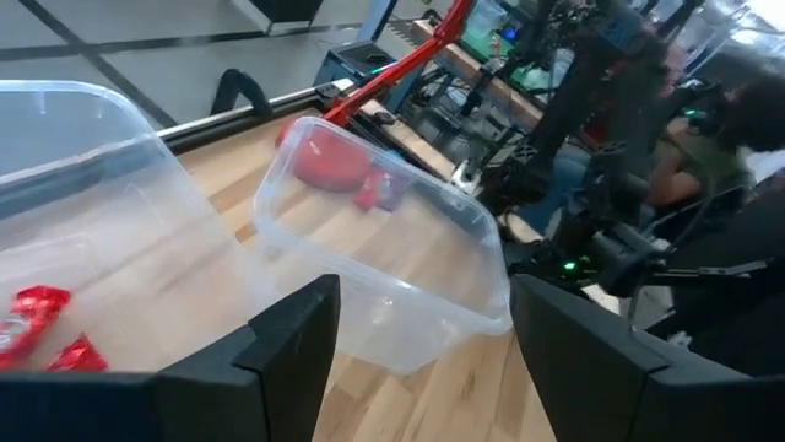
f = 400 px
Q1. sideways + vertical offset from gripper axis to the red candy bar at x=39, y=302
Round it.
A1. 29cm to the left, 11cm down

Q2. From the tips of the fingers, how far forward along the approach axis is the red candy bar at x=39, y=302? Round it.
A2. 17cm

